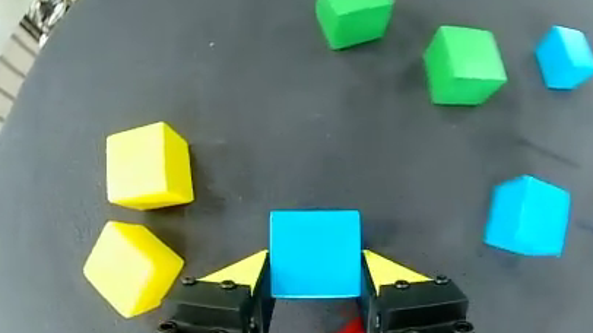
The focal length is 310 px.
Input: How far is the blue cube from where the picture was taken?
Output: The camera is 0.099 meters from the blue cube.
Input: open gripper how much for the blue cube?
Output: About 0.031 meters.
